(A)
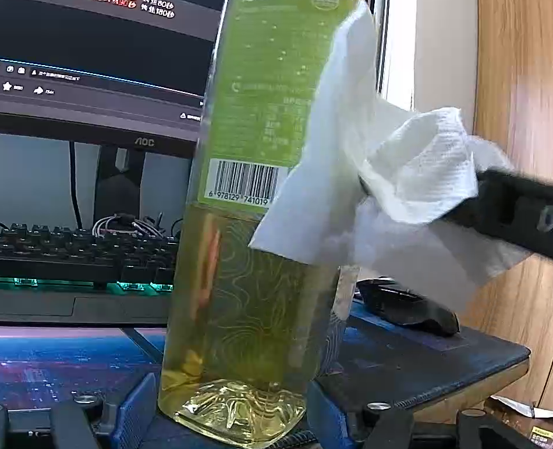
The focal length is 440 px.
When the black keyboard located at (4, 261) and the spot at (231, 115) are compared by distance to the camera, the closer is the spot at (231, 115).
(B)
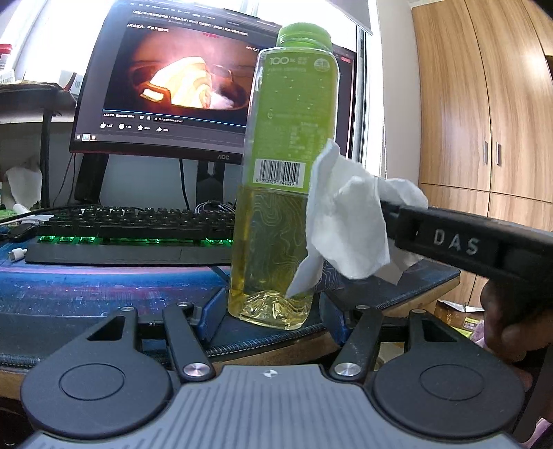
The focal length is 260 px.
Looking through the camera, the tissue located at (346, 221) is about 112 mm away.
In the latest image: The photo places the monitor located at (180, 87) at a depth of 397 mm.
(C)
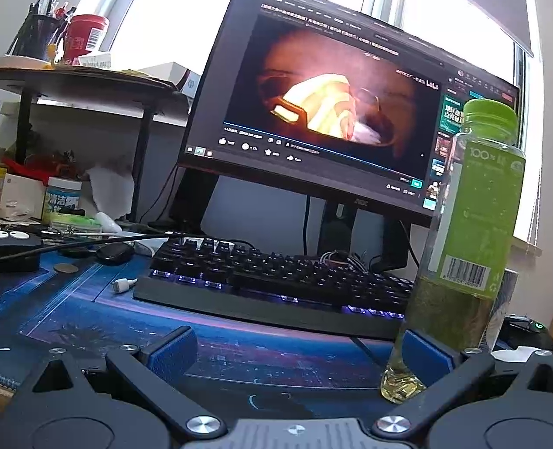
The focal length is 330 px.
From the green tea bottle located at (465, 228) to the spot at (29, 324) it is 256 mm.
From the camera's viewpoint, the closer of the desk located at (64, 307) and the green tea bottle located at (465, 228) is the green tea bottle.
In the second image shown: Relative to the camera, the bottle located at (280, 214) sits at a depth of 136 mm.
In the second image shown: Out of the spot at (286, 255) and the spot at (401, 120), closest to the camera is the spot at (286, 255).
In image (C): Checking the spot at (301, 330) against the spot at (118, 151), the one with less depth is the spot at (301, 330).
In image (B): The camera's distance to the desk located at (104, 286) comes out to 156 mm.
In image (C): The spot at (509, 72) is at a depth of 884 mm.
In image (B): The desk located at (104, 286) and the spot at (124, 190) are 408 mm apart.
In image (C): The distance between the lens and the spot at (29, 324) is 145 mm.
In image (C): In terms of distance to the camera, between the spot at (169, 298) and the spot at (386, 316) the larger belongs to the spot at (386, 316).
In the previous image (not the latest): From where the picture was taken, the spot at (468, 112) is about 879 mm away.
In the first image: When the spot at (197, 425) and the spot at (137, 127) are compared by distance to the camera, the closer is the spot at (197, 425).
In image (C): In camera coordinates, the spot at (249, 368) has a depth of 179 mm.
